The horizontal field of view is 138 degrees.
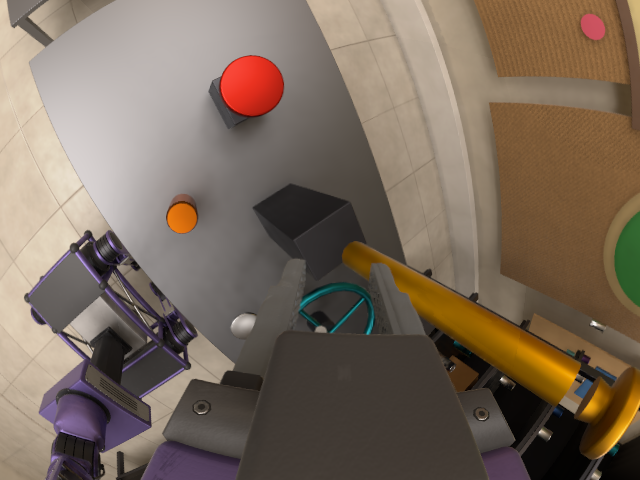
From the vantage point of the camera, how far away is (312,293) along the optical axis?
0.501 m

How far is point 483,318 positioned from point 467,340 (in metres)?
0.021

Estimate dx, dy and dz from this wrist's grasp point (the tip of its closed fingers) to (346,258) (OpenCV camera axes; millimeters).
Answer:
(21, 1, 155)

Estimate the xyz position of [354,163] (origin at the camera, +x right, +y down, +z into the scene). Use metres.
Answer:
(0.084, -0.187, 0.625)

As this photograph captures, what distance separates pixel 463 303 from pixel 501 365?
6.2 cm

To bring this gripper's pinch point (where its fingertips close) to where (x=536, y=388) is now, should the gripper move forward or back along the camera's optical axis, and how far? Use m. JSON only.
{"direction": "back", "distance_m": 0.049}

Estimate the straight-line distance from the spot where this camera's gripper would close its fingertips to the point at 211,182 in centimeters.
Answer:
41.1

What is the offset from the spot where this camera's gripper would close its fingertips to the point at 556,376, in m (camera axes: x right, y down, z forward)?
(0.145, 0.069, -0.059)

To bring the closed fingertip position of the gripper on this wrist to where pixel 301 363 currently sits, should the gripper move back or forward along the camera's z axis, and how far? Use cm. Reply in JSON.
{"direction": "back", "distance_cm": 12.7}

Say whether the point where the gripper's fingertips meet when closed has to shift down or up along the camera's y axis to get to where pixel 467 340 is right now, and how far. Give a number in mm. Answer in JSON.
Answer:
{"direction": "down", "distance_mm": 58}

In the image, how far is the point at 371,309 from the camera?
592 millimetres

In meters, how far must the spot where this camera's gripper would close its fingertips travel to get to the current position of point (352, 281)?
0.585

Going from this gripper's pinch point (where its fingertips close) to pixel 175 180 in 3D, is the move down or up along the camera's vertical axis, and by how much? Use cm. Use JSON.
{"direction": "up", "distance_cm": 13.5}

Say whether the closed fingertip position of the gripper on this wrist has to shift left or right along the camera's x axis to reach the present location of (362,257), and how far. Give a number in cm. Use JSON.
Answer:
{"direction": "right", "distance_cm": 3.7}

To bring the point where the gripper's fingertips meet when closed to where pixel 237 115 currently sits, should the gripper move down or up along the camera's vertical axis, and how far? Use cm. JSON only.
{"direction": "up", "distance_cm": 23.0}

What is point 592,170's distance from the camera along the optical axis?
806mm

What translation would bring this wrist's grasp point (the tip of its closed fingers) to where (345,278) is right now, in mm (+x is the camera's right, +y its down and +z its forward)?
(59, 85, 556)

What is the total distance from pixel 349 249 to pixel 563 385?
0.266 m

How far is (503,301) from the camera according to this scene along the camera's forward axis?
2.218 m

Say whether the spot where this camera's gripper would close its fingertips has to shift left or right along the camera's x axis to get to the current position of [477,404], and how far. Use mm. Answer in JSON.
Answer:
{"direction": "right", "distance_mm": 29}
